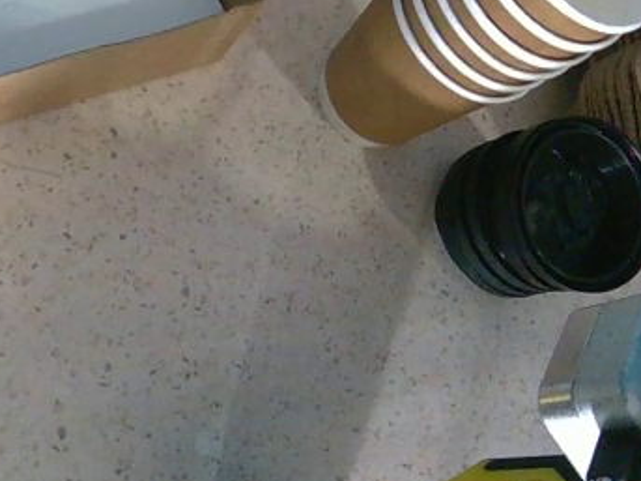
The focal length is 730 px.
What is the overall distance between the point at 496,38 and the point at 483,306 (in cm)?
17.6

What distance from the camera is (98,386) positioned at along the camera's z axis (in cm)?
30.7

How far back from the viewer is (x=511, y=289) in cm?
40.4

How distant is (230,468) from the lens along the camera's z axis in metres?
0.327

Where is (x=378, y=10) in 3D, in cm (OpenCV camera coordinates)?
(2.6, -10.7, 34.5)

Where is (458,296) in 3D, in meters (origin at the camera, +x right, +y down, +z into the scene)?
(0.077, 0.032, 0.423)

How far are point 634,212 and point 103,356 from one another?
28.2 cm

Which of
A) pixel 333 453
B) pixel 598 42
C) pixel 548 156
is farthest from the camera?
pixel 548 156

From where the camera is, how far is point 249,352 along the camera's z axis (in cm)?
34.8

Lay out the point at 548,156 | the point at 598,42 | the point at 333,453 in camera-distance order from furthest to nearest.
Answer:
the point at 548,156, the point at 333,453, the point at 598,42

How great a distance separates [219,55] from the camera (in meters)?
0.375

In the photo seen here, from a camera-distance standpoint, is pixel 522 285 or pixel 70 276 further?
pixel 522 285

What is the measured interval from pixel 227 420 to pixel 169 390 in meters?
0.031

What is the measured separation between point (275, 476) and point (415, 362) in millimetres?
102

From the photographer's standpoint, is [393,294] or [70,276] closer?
[70,276]

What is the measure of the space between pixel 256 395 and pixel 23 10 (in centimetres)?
20.8

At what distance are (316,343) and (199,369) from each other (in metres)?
0.065

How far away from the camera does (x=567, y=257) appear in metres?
0.393

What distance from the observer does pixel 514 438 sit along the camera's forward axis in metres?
0.415

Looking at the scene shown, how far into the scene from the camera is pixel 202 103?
0.373 m

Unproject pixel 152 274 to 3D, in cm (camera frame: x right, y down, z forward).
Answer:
(-7.9, 1.6, 33.4)

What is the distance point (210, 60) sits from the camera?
37.4 cm

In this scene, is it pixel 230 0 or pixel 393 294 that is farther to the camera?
pixel 393 294
